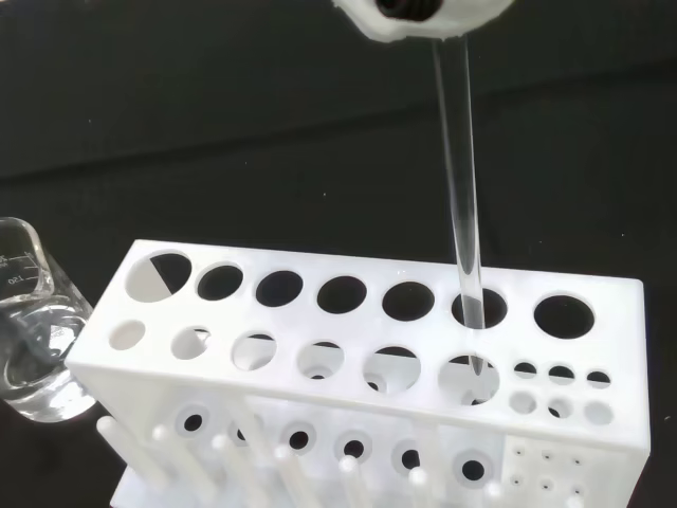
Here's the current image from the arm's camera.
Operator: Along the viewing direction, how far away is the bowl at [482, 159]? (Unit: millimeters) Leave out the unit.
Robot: Not in view.
